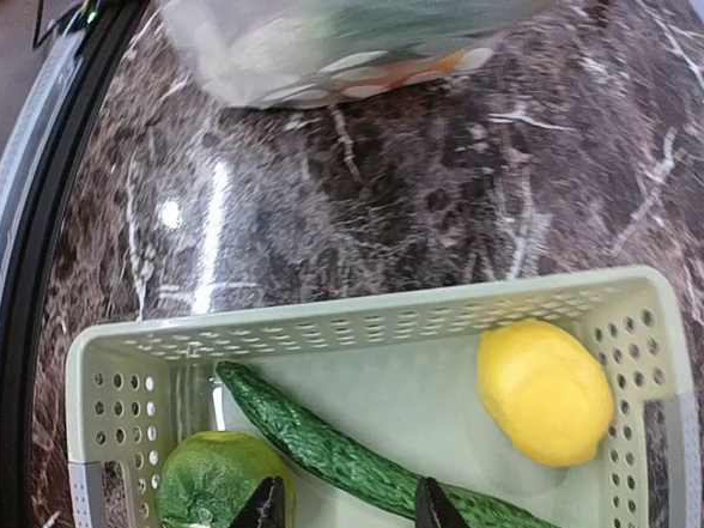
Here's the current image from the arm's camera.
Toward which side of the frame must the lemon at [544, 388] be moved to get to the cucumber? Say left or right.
left
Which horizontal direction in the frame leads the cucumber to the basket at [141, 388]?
left
